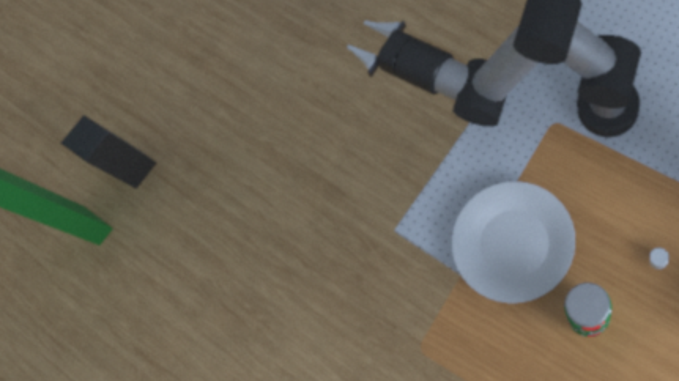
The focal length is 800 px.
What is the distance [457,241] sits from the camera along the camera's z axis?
1208 mm

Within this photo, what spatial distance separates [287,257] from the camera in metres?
2.148

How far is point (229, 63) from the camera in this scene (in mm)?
2381

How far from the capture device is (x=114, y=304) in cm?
225.8

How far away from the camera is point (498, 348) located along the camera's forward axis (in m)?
1.164

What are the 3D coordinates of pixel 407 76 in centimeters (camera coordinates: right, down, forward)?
(10.6, -17.7, 122.6)

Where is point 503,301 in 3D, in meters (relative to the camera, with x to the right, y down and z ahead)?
(0.242, 0.164, 1.158)

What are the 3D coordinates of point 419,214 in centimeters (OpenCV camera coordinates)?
(12.9, 3.9, 126.2)

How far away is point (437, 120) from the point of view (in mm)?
2133

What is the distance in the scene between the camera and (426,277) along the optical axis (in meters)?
2.017

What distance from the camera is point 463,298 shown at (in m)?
1.201

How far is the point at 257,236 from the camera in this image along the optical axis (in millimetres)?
2191
